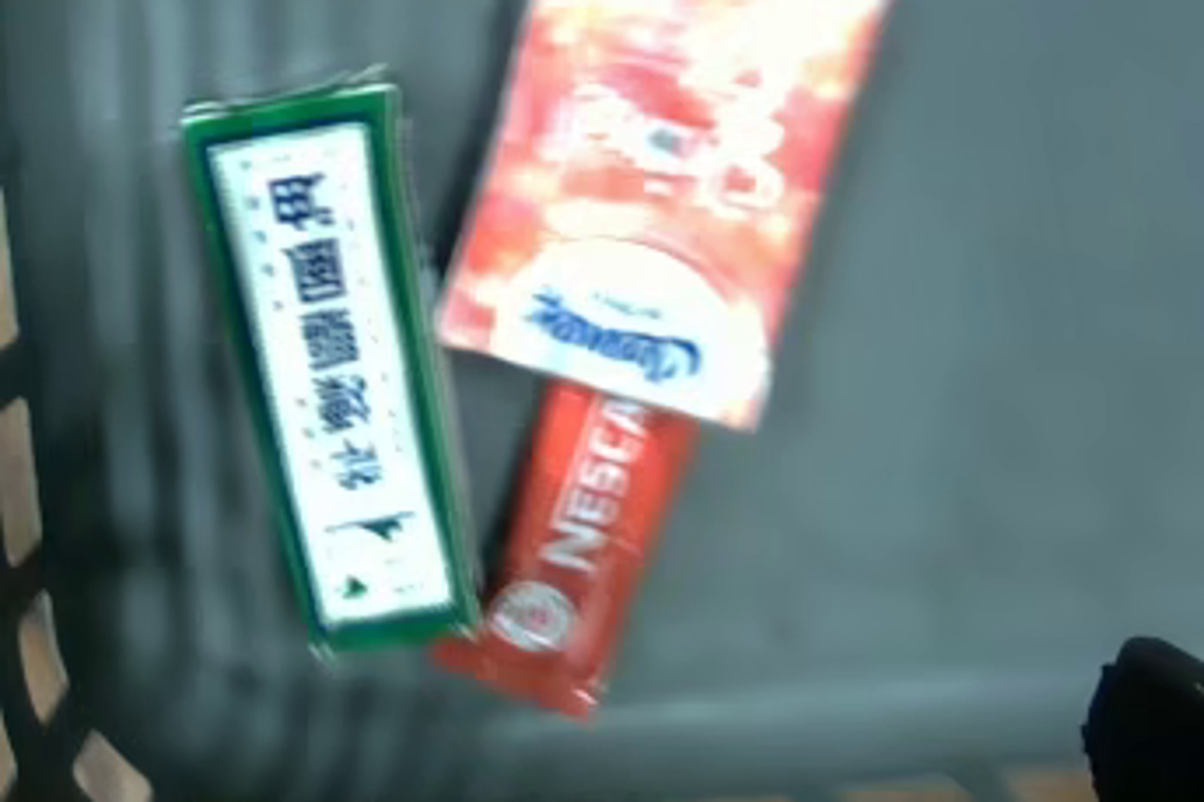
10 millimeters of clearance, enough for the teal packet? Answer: No.
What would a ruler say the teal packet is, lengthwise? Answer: 95 millimeters.
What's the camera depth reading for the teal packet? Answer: 175 millimeters.
